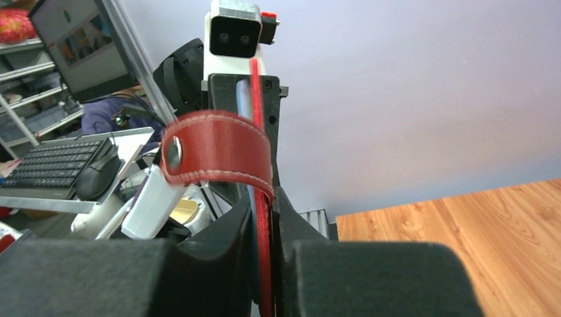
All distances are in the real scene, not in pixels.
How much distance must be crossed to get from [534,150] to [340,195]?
18.18 inches

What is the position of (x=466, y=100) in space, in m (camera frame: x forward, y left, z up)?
(0.621, -0.416, 0.124)

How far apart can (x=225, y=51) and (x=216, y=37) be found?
0.015m

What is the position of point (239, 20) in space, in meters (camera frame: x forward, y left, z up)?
(0.225, 0.030, 0.108)

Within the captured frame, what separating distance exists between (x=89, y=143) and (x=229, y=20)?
51.8 centimetres

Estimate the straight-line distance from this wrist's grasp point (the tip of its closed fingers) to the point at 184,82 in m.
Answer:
0.208

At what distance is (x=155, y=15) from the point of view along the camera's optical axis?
0.586 meters

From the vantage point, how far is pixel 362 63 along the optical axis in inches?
23.72

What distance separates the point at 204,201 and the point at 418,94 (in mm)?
597

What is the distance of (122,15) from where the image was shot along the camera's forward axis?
583mm

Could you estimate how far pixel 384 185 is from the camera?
739 mm

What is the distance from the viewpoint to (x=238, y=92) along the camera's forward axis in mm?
232

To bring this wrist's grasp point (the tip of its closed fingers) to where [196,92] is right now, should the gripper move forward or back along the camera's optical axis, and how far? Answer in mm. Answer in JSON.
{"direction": "forward", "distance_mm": 157}

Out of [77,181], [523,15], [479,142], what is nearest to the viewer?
[77,181]

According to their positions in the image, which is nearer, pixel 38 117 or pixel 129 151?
pixel 129 151

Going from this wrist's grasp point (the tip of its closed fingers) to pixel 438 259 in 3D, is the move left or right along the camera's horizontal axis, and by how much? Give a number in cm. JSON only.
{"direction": "right", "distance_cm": 2.5}

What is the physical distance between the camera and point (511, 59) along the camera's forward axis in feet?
1.881

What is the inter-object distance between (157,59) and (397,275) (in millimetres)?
699

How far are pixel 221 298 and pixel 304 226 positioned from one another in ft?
0.124

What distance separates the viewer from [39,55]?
3.608 metres

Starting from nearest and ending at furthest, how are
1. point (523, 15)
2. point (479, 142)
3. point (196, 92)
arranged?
point (196, 92) < point (523, 15) < point (479, 142)

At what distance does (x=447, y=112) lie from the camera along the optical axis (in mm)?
637

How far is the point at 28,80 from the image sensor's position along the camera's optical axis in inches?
138.47

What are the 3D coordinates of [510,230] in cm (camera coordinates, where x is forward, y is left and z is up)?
(57.2, -47.2, -14.9)

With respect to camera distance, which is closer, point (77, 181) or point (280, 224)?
point (280, 224)

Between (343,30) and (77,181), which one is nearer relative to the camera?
(77,181)

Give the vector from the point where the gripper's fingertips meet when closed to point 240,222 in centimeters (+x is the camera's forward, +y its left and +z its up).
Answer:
(-5.3, 0.7, -0.3)
